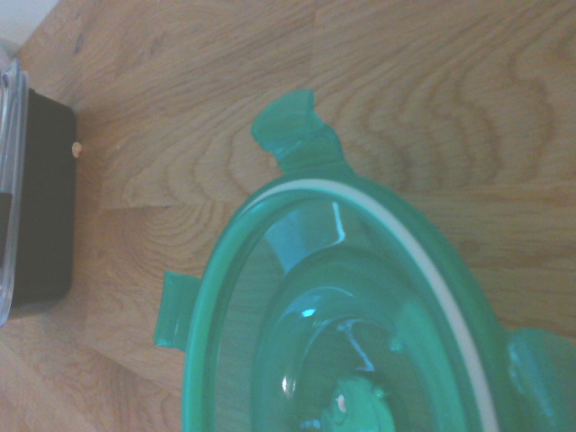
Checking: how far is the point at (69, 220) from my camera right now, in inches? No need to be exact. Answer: It's about 16 in away.
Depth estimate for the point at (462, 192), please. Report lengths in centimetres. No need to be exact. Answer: The depth is 15 cm.
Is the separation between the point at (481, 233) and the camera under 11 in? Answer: yes
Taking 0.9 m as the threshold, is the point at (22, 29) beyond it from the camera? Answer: no
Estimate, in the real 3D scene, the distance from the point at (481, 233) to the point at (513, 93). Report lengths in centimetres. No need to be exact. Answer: 4 cm or so.
